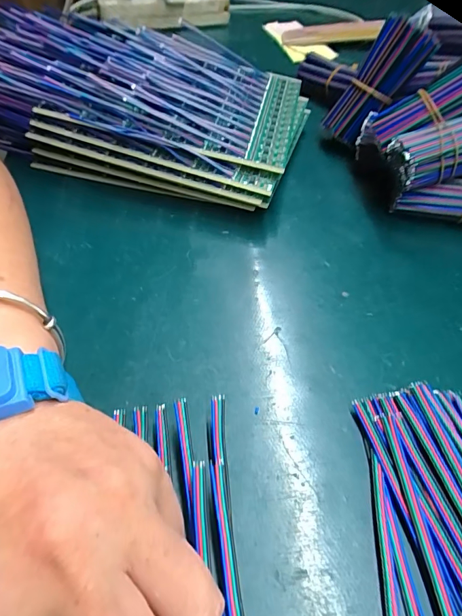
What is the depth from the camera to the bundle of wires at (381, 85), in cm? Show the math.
Edge pixels: (416, 27), (343, 144)
Physical span across the view ≈ 12.5 cm
Span in the image = √((416 - 343)² + (144 - 27)²) = 138 px
Focal length ≈ 400 px
Depth = focal length × physical span / span in the image = 400 × 12.5 / 138 = 36.2 cm
